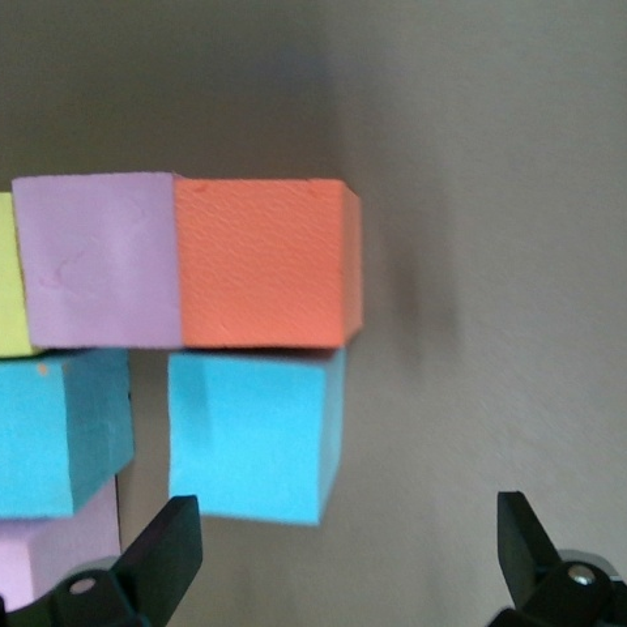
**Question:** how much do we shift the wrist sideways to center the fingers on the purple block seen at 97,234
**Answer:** 91 millimetres to the left

